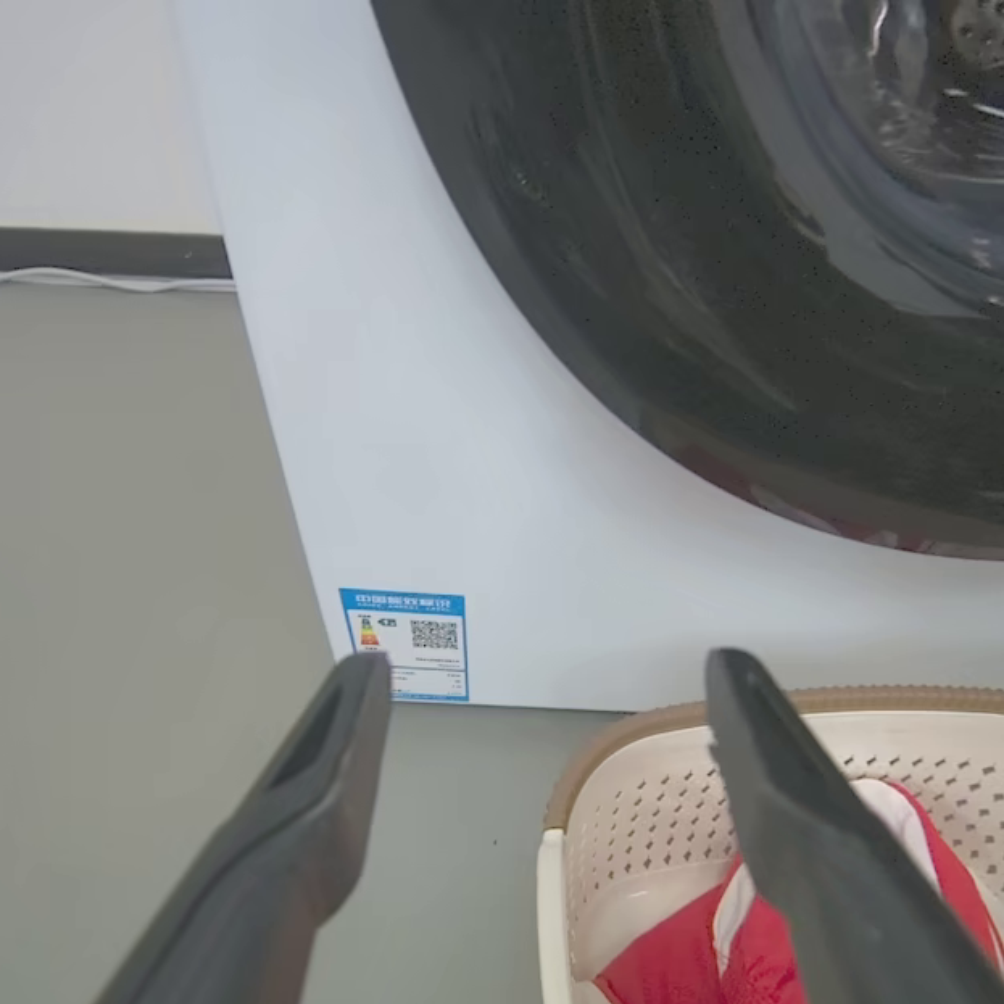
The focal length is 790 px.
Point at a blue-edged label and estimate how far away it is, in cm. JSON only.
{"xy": [405, 626], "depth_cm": 44.1}
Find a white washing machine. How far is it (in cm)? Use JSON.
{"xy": [941, 344], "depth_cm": 27.1}
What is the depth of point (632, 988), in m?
0.379
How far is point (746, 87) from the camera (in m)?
0.225
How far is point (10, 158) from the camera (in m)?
0.777
